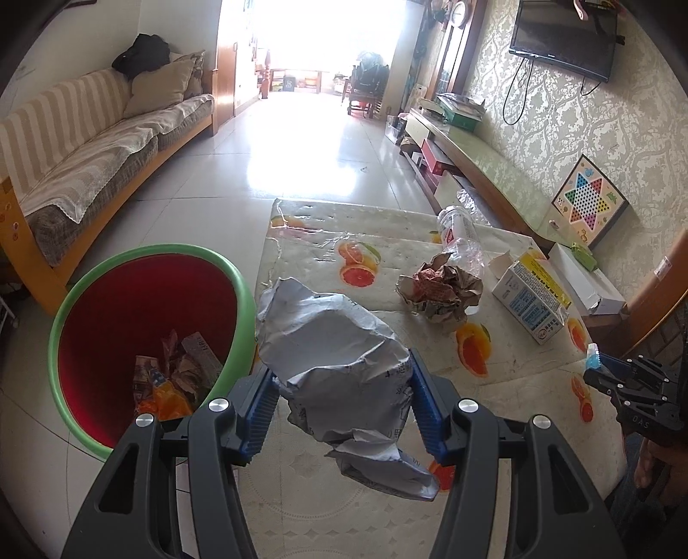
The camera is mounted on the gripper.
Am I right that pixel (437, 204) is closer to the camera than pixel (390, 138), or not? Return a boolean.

true

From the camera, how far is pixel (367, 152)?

Seen from the camera, pixel (367, 152) lies at a depth of 1.80 m.

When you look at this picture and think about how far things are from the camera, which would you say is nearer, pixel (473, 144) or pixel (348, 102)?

Out of pixel (473, 144) and pixel (348, 102), closest to the camera is pixel (473, 144).

